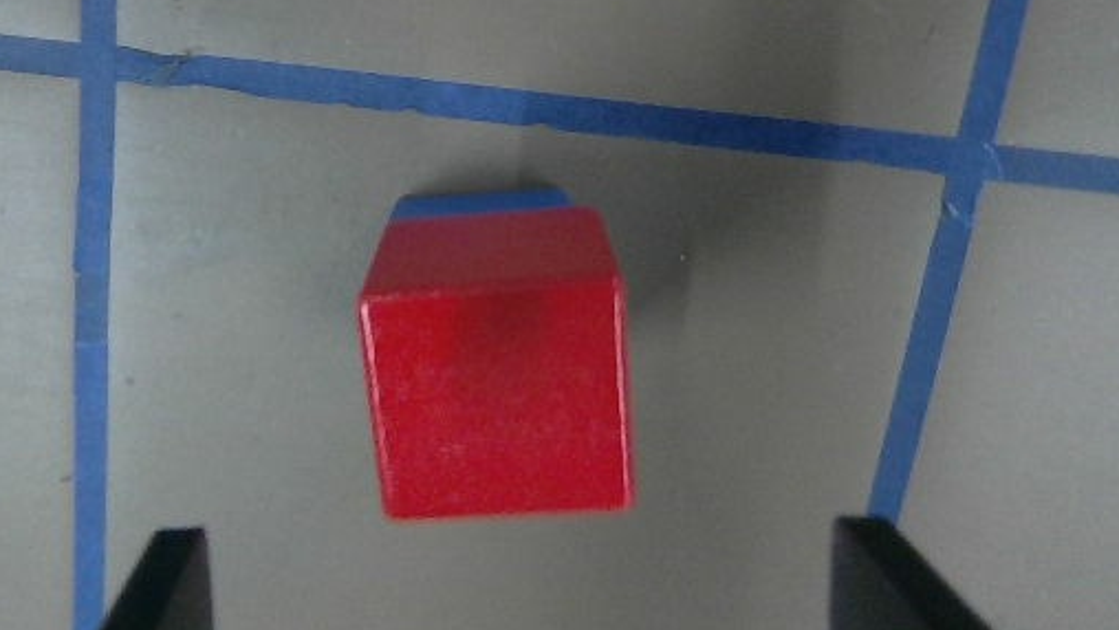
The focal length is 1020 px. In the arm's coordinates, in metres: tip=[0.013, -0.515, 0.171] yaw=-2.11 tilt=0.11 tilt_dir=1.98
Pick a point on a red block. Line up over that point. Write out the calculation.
Red block: pixel (496, 390)
Spot straight below the gripper: (512, 443)
Gap right in the image ≈ -0.003 m
Gap up in the image ≈ 0.011 m
Image right, in the arm's axes = (cos(yaw), sin(yaw)) = (cos(-2.11), sin(-2.11)) = (-0.513, -0.858)
Image up, in the arm's axes = (-sin(yaw), cos(yaw)) = (0.858, -0.513)
Move = gap right * image right + gap up * image up = -0.003 * (-0.513, -0.858) + 0.011 * (0.858, -0.513) = (0.011, -0.003) m
Target = tip + move = (0.013, -0.515) + (0.011, -0.003) = (0.024, -0.518) m
Length of the move = sqrt(0.011^2 + (-0.003)^2) = 0.011 m
Lined up before the move (within 0.02 m)? 0.011 < 0.02, so yes
